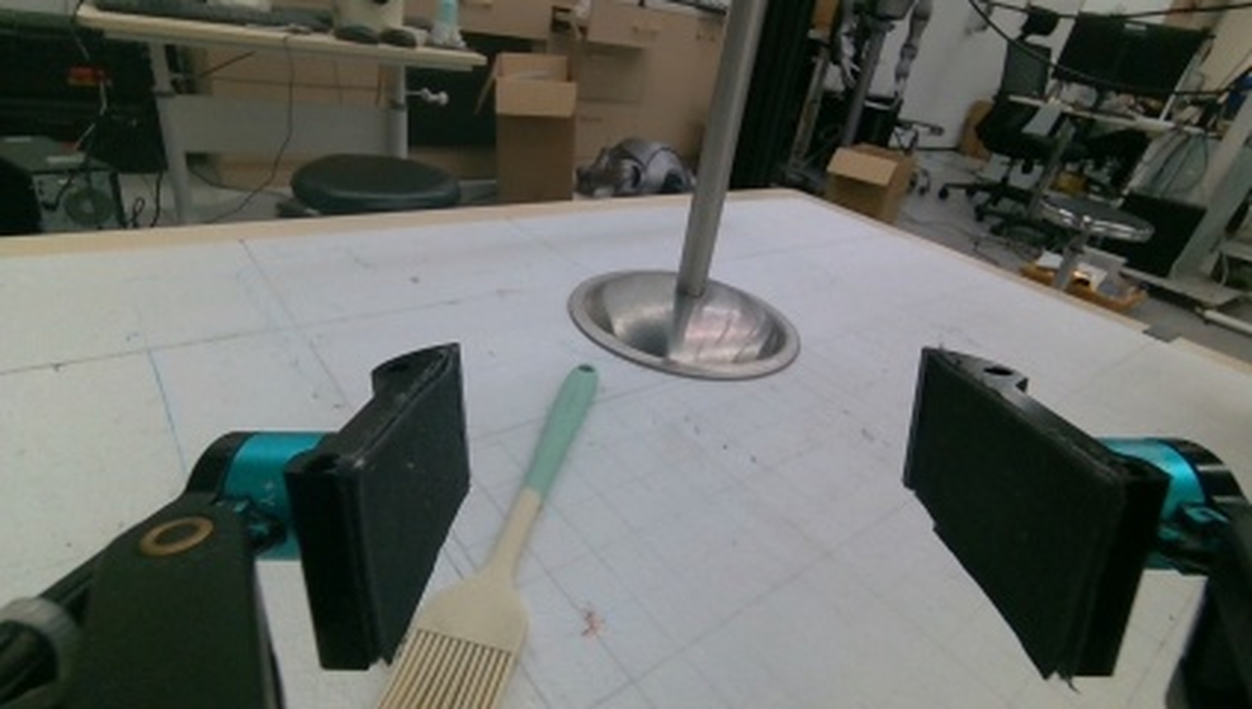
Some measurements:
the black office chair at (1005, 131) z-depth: 141.6 inches
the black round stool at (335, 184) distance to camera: 46.5 inches
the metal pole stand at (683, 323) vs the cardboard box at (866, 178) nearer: the metal pole stand
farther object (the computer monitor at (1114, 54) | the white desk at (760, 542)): the computer monitor
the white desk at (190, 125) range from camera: 68.0 inches
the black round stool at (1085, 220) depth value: 78.1 inches
